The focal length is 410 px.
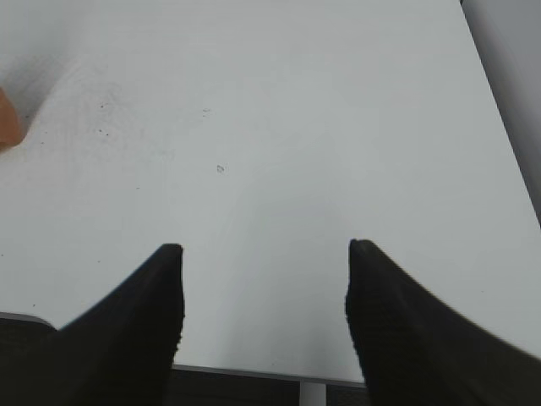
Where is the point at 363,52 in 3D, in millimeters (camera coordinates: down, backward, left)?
(-176, -541, -119)

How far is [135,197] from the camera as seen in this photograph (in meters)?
0.382

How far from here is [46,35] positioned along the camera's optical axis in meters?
0.506

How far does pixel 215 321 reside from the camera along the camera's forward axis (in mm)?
322

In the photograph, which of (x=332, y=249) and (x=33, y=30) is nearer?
(x=332, y=249)

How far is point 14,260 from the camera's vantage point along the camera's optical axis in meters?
0.337

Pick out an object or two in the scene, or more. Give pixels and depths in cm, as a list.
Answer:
- bottle (7, 123): 38.7 cm

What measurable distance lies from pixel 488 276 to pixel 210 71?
0.362 metres

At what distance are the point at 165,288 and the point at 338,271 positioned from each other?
0.275 m

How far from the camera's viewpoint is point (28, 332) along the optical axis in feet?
1.012

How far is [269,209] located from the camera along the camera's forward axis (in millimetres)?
387

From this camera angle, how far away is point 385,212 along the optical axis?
1.296ft

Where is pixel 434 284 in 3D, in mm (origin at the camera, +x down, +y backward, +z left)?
(83, -356, -138)

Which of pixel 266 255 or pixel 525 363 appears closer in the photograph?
pixel 525 363

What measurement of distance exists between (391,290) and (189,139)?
0.364 meters

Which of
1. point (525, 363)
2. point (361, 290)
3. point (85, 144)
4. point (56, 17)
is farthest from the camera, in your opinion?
point (56, 17)

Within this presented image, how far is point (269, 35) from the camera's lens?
544 mm

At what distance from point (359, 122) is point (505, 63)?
237mm
